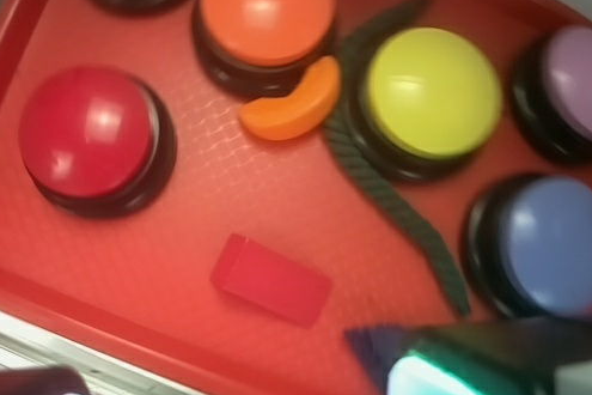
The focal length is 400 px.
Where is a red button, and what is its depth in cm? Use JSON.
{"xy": [85, 134], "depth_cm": 19.7}
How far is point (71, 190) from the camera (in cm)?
20.2
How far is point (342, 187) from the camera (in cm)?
22.9
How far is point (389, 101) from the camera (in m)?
0.200
